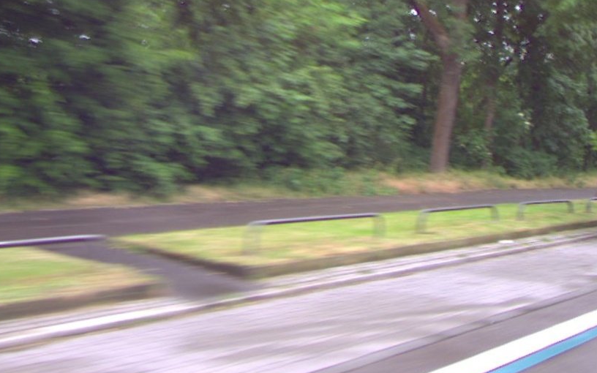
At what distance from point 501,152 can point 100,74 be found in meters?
21.2

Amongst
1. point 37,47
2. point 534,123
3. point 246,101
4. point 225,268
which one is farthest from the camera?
point 534,123

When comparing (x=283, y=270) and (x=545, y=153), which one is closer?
(x=283, y=270)

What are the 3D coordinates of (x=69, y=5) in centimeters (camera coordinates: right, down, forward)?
(-394, -304, 1206)

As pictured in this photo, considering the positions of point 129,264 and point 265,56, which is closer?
point 129,264

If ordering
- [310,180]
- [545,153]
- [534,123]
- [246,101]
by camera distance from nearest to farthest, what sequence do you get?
[246,101] → [310,180] → [534,123] → [545,153]

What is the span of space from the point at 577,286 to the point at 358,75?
14.1m

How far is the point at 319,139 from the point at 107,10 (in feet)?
23.7

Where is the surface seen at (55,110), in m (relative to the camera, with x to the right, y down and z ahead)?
(-4.81, -1.47, 13.90)

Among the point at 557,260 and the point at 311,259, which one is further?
the point at 557,260

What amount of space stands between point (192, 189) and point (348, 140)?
6.74 metres

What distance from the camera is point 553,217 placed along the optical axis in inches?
639

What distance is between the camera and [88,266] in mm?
7069

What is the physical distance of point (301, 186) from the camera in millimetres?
19152

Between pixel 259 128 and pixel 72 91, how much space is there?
5819mm

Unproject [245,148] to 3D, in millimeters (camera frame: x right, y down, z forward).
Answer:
(-1348, -899, 18311)

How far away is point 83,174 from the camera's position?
49.4 ft

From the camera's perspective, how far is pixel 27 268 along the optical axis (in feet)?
22.8

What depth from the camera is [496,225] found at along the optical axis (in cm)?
1402

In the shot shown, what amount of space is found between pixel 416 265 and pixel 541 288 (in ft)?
5.30

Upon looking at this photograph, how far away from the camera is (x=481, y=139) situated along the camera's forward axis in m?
29.9

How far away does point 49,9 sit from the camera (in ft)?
48.5

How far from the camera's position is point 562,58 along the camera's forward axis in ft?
113
